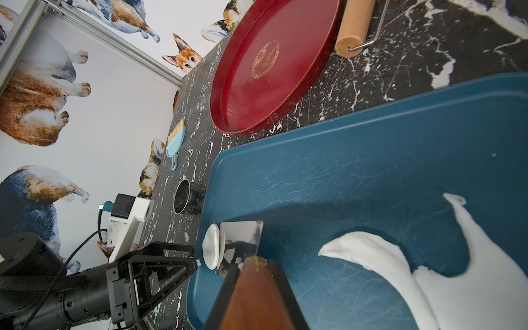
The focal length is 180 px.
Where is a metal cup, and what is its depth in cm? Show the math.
Location: (189, 194)
Edges: (186, 213), (191, 182)
Size in pixels = √((191 − 186)² + (213 − 182)²) = 31 px
True size ≈ 6.0 cm
Depth = focal length × true size ÷ size in pixels = 180 × 6.0 ÷ 31 = 34.8 cm
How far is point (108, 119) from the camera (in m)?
0.64
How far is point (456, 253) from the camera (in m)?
0.12
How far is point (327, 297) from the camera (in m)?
0.17
